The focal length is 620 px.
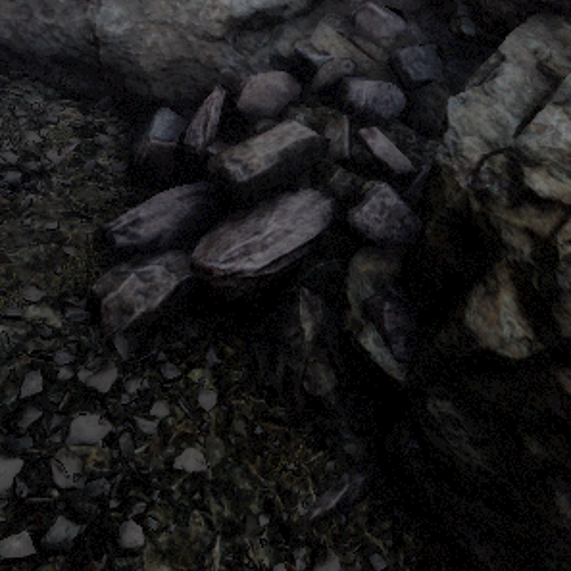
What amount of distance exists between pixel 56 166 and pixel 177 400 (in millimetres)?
2828

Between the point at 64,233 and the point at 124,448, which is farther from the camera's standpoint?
the point at 64,233

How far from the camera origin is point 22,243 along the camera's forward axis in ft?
17.5

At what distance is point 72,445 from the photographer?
4.37 metres

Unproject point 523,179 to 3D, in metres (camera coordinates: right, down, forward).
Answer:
(1.53, -0.69, 3.85)

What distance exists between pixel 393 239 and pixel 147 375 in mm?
2225

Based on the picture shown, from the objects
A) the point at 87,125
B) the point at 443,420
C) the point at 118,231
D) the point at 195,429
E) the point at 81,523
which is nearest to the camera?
the point at 81,523

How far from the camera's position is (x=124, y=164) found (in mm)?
6358

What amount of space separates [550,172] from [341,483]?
2.64 meters

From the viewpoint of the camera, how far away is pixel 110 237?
5.53m

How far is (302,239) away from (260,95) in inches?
81.3

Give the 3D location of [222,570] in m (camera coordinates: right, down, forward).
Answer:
(-0.38, 1.68, 4.17)

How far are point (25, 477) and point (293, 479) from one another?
176 centimetres

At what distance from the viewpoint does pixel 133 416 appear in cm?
458

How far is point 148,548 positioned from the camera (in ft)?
13.5

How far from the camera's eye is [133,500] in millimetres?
4245

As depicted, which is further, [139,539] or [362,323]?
[362,323]

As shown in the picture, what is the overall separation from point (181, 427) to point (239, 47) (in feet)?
14.3

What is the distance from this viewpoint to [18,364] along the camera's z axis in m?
4.62

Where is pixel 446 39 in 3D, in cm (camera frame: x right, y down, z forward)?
(191, -292, 683)

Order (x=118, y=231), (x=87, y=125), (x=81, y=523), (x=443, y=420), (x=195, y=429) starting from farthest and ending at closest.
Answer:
(x=87, y=125) → (x=118, y=231) → (x=195, y=429) → (x=443, y=420) → (x=81, y=523)

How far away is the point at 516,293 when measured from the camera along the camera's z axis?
3813 mm

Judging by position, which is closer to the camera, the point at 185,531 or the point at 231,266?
the point at 185,531
